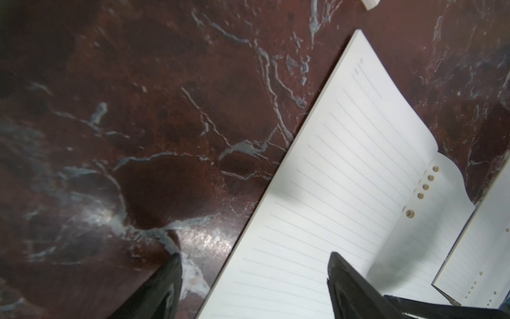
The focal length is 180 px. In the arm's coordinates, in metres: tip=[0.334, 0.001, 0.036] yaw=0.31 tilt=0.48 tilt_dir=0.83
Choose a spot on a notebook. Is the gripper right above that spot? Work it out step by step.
Notebook: pixel (365, 195)
Spot straight below the gripper: (242, 238)
Offset right in the image ≈ 0.109 m
Offset up in the image ≈ 0.008 m
Image right, in the arm's axes = (cos(yaw), sin(yaw)) = (cos(0.31), sin(0.31)) = (0.952, 0.305)
Image up, in the arm's axes = (-sin(yaw), cos(yaw)) = (-0.305, 0.952)
Move = offset right · image right + offset up · image up = 0.109 · (0.952, 0.305) + 0.008 · (-0.305, 0.952) = (0.101, 0.041) m
Goal = tip + move = (0.334, 0.001) + (0.101, 0.041) = (0.435, 0.042) m
Distance to move = √(0.101² + 0.041²) = 0.109 m
Lined up (within 0.02 m)? 0.109 ≥ 0.02, so no
